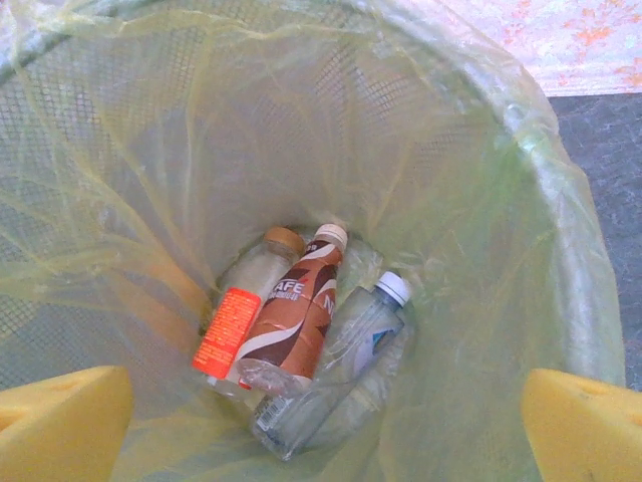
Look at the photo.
### Distance of the bag at <451, 201> from camera < 0.26 metres? True or false?
True

### What's the z-distance of the spot at pixel <352, 158> from the camera?
0.245 metres

### From where the camera is, is the spot at pixel <55, 372> the more distant one compared to the spot at pixel <72, 70>? True or false?
True

